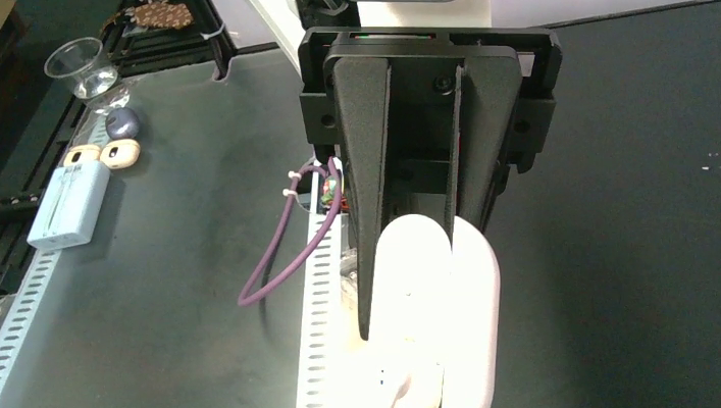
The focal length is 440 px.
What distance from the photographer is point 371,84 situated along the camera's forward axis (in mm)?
150

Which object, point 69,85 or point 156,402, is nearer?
point 156,402

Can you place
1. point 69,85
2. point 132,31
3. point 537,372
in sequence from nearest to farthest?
point 537,372 < point 69,85 < point 132,31

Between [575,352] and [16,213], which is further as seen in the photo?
[16,213]

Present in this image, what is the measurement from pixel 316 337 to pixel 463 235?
1.123 feet

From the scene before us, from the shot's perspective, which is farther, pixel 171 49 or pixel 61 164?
pixel 171 49

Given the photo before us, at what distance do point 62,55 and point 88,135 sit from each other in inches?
4.80

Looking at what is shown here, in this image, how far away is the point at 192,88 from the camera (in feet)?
2.351

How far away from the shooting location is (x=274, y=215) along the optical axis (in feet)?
1.758

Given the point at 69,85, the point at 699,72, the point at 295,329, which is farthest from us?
the point at 69,85

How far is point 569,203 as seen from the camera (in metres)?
0.467

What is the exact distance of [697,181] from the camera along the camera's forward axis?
0.451 m

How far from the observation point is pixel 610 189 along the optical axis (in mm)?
467

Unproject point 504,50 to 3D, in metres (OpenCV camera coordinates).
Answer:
(0.050, -0.054, 0.152)

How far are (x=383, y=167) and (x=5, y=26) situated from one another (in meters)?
3.097

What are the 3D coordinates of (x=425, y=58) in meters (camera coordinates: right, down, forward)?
(0.023, -0.051, 0.154)

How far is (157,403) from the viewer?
435 mm

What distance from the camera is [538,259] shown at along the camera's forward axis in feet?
1.443

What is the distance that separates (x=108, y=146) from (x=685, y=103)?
75.7 centimetres

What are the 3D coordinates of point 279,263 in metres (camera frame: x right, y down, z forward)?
(-0.089, 0.067, 0.496)

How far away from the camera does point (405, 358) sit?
117mm

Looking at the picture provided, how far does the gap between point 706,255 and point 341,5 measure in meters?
0.405
